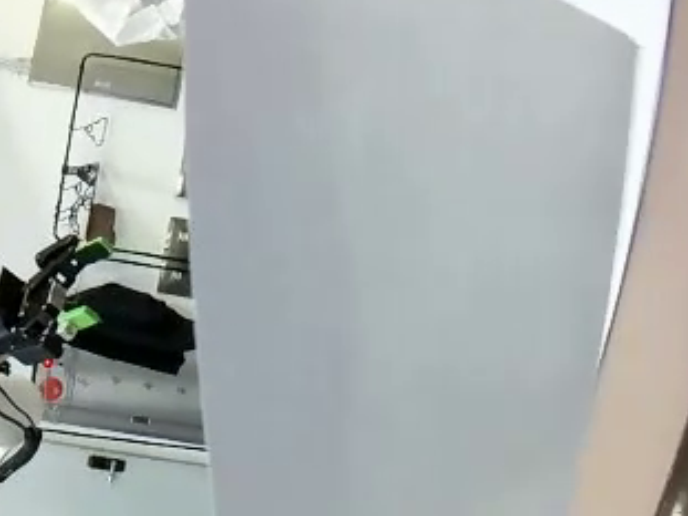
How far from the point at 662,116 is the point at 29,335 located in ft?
2.197

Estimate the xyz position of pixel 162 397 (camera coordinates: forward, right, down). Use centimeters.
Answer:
(428.7, -98.9, 75.8)

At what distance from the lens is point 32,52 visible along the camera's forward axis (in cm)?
396.0

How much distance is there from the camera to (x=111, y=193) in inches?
161.71

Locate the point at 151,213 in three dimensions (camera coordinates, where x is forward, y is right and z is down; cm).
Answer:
(416.0, -100.1, -24.5)

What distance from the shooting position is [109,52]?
4046mm

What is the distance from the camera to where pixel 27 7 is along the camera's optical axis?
395.1cm

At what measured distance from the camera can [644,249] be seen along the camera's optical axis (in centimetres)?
38.6

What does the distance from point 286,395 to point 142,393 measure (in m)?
4.316

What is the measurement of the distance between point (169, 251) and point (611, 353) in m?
3.926

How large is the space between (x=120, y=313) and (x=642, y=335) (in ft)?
12.290

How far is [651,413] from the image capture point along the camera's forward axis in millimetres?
353

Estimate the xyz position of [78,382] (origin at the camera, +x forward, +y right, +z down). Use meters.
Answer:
(4.208, -1.450, 0.665)

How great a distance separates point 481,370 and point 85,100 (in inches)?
164.97

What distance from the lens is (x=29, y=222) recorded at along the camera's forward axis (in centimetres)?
403.2

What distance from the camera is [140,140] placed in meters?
4.116

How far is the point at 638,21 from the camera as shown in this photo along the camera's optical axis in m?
0.419
